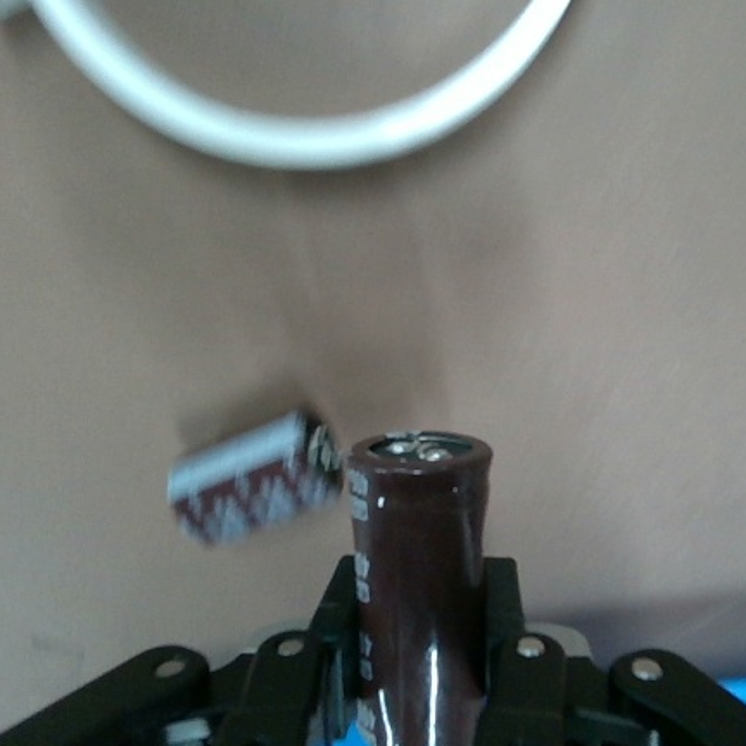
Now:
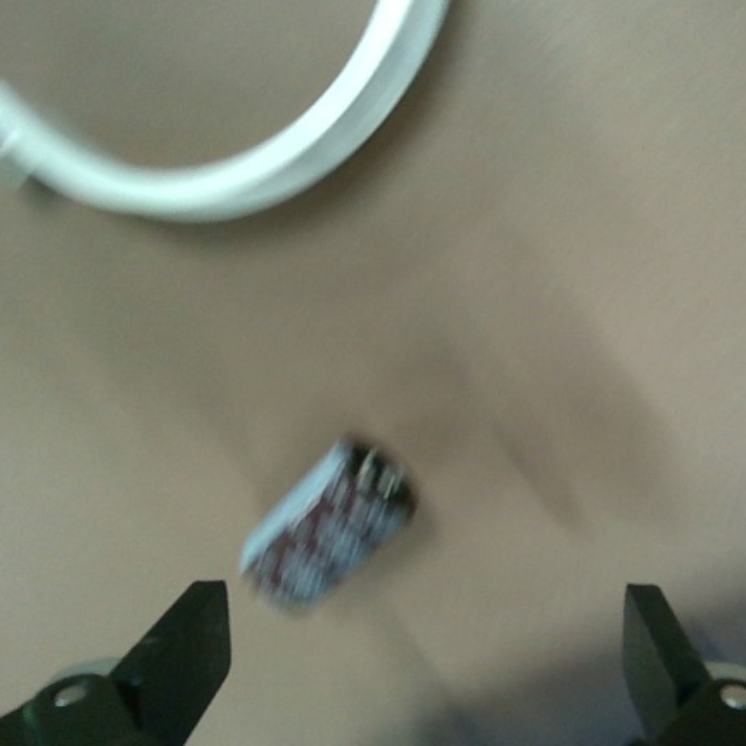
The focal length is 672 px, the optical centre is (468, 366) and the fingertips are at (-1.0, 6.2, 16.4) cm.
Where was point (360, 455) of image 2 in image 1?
[311, 431]
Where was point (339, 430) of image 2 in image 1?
[290, 395]
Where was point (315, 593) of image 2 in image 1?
[234, 536]
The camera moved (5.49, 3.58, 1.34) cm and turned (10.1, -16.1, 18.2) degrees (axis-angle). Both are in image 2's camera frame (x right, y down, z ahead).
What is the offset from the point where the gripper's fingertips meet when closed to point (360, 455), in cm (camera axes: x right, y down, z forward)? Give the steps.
Match in image 1: (311, 431)
Lens distortion: small
With the camera's turn undone = (311, 431) rotated by (-10.1, 16.1, -18.2) degrees = (545, 567)
Parallax in x = 545 - 360 = 185 px
Pixels from centre = 545 - 468 = 77 px
Depth = (focal length * move right - pixels from centre * move ahead) / parallax = (672 * 5.49 - 77 * 1.34) / 185 = (3689.28 - 103.18) / 185 = 3586.1 / 185 = 19.4 cm
Right of the camera = (x - centre x) * depth / focal length = (360 - 468) * 19.4 / 672 = -3.1 cm
Down from the camera = (y - centre y) * depth / focal length = (455 - 366) * 19.4 / 672 = 2.6 cm
Offset = (right, down, depth) - fingertips = (-3.1, 2.6, 19.4) - (-1.0, 6.2, 16.4) = (-2.1, -3.6, 3.0) cm
If I closed now, would that point be between the fingertips? no
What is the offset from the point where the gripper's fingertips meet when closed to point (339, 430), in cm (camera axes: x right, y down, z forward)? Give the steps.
Match in image 1: (290, 395)
Lens distortion: small
With the camera's turn undone = (290, 395) rotated by (-10.1, 16.1, -18.2) degrees = (515, 537)
Parallax in x = 515 - 339 = 176 px
Pixels from centre = 515 - 468 = 47 px
Depth = (focal length * move right - pixels from centre * move ahead) / parallax = (672 * 5.49 - 47 * 1.34) / 176 = (3689.28 - 62.98) / 176 = 3626.3 / 176 = 20.6 cm
Right of the camera = (x - centre x) * depth / focal length = (339 - 468) * 20.6 / 672 = -4.0 cm
Down from the camera = (y - centre y) * depth / focal length = (430 - 366) * 20.6 / 672 = 2.0 cm
Offset = (right, down, depth) - fingertips = (-4.0, 2.0, 20.6) - (-1.0, 6.2, 16.4) = (-3.0, -4.2, 4.2) cm
If I closed now, would that point be between the fingertips? no
